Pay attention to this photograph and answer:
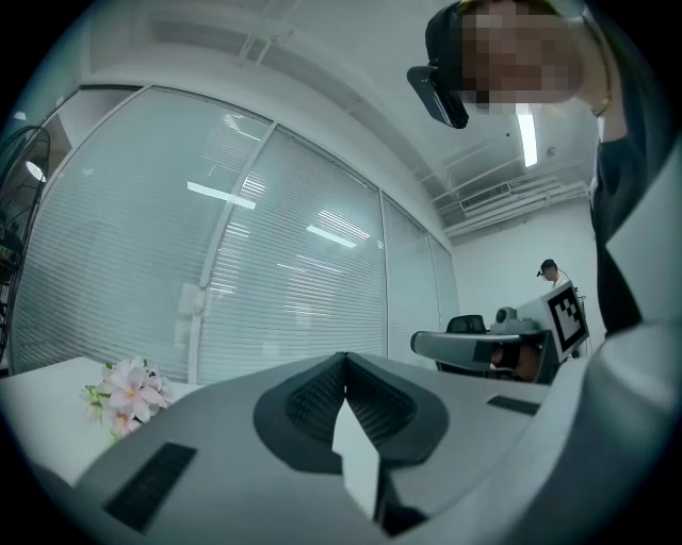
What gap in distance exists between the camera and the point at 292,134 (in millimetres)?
834

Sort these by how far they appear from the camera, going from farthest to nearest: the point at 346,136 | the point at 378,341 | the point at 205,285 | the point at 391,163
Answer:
the point at 391,163
the point at 346,136
the point at 378,341
the point at 205,285

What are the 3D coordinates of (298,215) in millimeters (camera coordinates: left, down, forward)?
(226, -300, 784)

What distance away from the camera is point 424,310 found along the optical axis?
4.518ft

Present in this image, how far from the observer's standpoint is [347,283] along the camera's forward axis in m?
0.888

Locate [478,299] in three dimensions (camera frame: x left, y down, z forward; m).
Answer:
(-2.082, 0.400, 2.013)

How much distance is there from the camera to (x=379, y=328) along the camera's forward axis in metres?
0.968

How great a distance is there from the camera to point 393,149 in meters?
1.825

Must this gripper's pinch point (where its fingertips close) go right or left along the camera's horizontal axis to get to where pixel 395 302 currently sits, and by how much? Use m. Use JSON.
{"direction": "right", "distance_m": 0.374}

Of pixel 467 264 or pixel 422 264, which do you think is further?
pixel 467 264

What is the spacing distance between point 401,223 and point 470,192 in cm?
194.9

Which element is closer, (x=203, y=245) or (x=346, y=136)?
(x=203, y=245)

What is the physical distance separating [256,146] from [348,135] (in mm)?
1011

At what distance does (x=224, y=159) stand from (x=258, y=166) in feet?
0.561

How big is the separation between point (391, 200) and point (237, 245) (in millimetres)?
1386

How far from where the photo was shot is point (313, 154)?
94.2cm

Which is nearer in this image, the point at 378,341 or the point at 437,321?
the point at 378,341

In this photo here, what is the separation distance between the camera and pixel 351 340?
2.667ft

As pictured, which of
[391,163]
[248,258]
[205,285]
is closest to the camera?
[205,285]

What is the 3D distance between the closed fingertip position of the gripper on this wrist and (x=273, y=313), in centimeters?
58.8

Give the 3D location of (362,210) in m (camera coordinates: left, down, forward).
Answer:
(-0.147, -0.468, 1.131)

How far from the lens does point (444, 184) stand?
6.760ft

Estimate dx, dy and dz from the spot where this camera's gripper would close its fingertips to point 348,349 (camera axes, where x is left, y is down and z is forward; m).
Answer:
(-0.024, 0.343, 0.678)

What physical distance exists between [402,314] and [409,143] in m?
2.112

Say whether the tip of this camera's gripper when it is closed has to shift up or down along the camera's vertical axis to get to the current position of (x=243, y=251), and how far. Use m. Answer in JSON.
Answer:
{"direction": "up", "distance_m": 0.141}

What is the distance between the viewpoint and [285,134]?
0.816 metres

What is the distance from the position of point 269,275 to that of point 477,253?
2998mm
